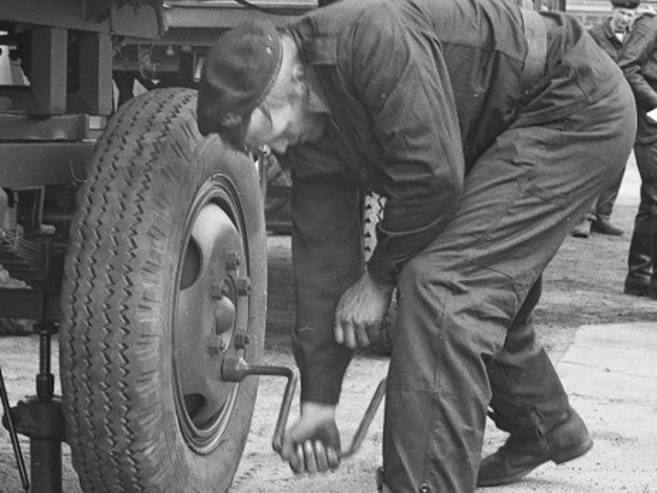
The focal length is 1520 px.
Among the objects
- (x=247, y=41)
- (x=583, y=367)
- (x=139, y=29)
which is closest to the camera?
(x=247, y=41)

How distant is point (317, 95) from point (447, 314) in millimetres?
558

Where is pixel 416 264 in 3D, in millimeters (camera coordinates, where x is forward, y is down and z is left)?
(3369, 41, -195)

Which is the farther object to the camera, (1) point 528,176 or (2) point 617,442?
(2) point 617,442

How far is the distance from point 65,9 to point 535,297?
4.70 ft

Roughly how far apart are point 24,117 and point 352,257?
2.84 feet

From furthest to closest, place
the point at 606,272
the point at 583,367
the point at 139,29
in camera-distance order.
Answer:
the point at 606,272
the point at 583,367
the point at 139,29

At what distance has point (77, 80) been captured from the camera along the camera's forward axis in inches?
167

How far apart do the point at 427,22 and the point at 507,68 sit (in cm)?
28

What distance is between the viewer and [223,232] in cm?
376

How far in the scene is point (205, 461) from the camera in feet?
12.2

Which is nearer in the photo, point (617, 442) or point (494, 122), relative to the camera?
point (494, 122)

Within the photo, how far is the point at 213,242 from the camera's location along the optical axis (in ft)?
12.1

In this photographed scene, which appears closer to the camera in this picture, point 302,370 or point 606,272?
point 302,370

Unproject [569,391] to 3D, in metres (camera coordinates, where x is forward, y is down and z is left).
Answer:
(5.80, 0.56, -0.92)

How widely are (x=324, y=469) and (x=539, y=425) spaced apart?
37.1 inches

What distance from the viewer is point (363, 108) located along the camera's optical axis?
3.20 meters

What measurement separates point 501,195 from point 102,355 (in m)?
0.97

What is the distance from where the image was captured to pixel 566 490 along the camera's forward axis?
4329 millimetres

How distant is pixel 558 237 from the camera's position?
361 cm

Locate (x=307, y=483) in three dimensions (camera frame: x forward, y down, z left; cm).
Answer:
(435, 67, 6)

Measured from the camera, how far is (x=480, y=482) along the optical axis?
4331mm

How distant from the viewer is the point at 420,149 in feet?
10.3
